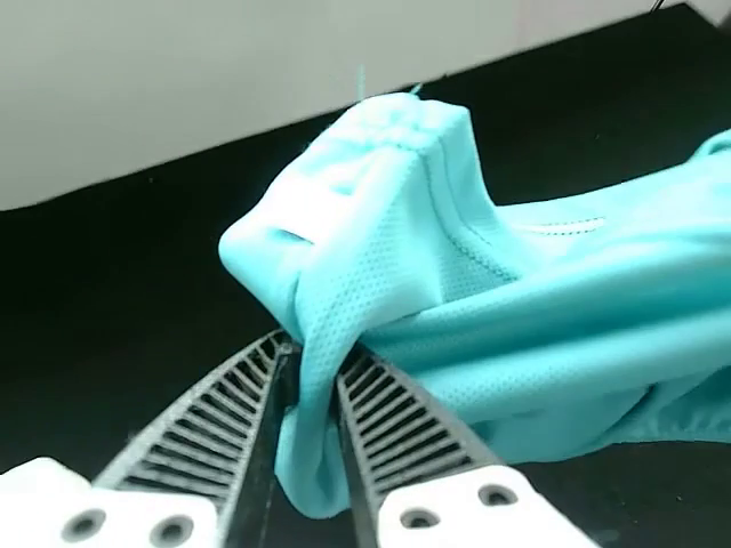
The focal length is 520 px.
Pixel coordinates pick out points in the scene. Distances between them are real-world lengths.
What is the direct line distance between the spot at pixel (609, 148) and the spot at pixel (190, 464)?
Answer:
Approx. 62.5 cm.
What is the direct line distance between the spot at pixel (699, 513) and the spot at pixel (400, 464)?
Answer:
Approx. 39.6 cm.
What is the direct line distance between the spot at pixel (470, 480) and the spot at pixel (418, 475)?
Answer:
Approx. 0.9 cm.
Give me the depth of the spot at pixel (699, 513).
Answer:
Approx. 36.9 cm.
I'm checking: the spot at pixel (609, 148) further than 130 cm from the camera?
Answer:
No.
